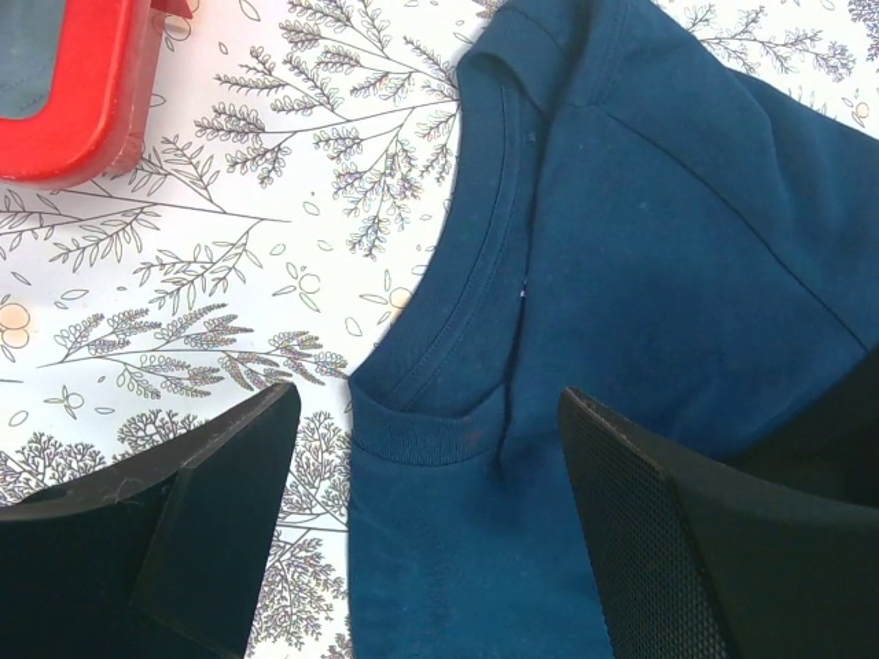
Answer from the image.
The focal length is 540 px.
**Left or right: which way must the jaws travel to line up with the navy cloth at (x=657, y=247)?**
right

**How much farther forward along the tool axis is the navy cloth at (x=657, y=247) than the fingertips in millimeters?**
97 mm

